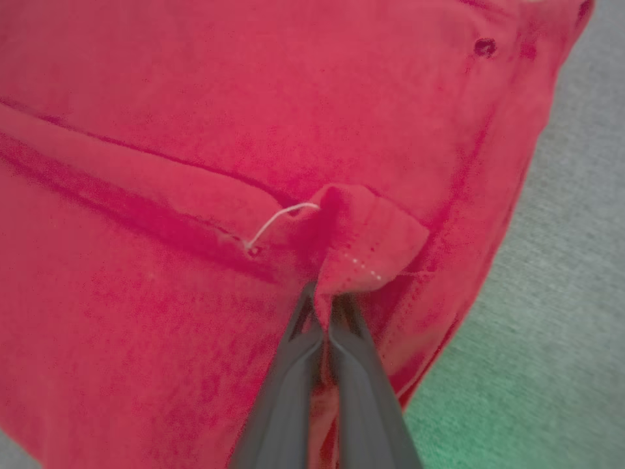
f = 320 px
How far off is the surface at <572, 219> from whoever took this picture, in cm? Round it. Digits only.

11

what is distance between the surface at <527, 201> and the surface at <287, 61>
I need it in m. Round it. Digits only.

0.10

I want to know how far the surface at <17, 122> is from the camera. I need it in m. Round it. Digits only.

0.13

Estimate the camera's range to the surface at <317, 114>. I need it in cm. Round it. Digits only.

12

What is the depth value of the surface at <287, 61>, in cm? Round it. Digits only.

12

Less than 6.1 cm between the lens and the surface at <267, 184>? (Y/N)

N

